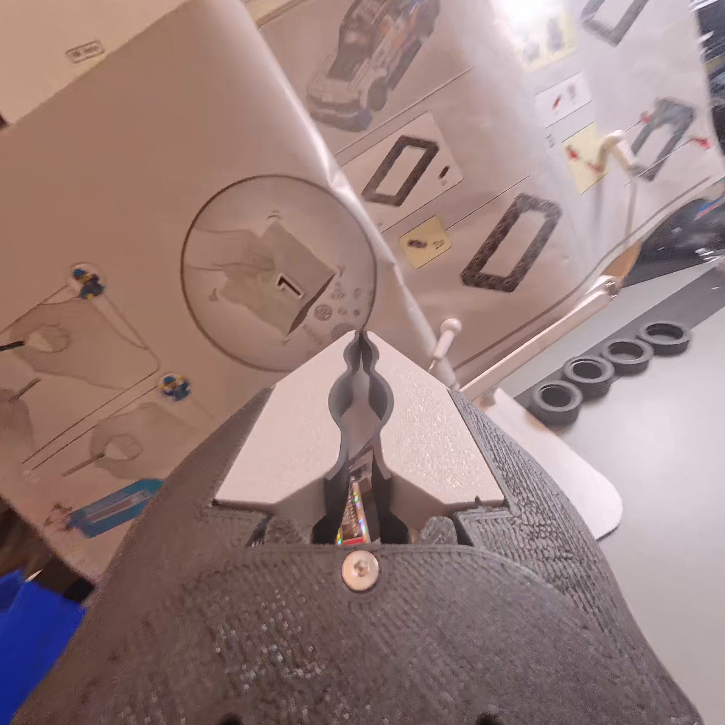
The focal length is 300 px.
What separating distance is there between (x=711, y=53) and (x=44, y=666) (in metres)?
0.780

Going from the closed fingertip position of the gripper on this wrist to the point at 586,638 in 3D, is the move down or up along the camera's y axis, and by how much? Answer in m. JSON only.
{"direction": "down", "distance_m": 0.054}

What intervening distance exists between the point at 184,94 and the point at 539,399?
0.341m

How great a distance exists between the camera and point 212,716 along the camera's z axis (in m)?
0.037

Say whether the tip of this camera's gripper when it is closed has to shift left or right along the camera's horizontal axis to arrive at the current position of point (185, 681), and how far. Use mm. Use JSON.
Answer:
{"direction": "left", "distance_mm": 23}

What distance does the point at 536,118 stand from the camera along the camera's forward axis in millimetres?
161

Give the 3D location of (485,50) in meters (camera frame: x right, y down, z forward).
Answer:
(0.060, -0.152, 0.149)

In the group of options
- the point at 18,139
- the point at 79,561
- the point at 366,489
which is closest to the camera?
the point at 18,139

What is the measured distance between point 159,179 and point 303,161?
0.054m

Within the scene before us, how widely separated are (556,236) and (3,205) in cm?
24.4

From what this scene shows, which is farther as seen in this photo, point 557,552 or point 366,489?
point 366,489

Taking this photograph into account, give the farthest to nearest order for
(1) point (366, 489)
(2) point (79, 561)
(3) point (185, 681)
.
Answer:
(1) point (366, 489) > (2) point (79, 561) > (3) point (185, 681)

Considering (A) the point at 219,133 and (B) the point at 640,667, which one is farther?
(A) the point at 219,133

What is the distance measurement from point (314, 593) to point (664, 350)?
0.422 m

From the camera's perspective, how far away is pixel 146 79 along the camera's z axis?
105 mm

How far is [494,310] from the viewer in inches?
6.68

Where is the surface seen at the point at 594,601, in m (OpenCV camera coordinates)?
(0.038, 0.039, 0.050)

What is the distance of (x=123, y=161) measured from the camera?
108 mm

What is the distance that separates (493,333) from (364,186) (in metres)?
0.104

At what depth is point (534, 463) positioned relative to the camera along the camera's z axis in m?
0.073

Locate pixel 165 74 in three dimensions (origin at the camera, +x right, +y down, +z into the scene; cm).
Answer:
(-6.8, -10.0, 10.5)

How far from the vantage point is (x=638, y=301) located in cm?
38.3

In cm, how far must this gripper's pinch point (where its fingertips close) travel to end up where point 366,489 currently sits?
22.9

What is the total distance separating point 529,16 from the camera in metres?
0.156

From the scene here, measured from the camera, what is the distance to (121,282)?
115mm

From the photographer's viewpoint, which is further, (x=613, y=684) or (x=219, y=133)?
(x=219, y=133)

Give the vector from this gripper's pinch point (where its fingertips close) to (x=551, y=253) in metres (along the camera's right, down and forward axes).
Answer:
(0.107, -0.047, 0.019)
